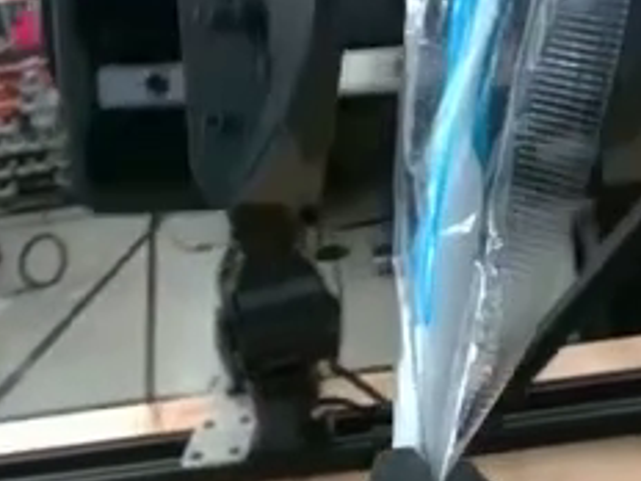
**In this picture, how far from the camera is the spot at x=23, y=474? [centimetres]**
72.2 centimetres

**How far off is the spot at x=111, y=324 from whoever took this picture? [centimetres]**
375.6 centimetres

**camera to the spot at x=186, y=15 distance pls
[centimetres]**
21.5 centimetres

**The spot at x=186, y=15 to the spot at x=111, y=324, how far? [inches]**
144.1 inches

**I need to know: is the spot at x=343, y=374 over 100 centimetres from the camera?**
nope

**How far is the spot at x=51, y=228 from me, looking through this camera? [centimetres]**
532.5 centimetres

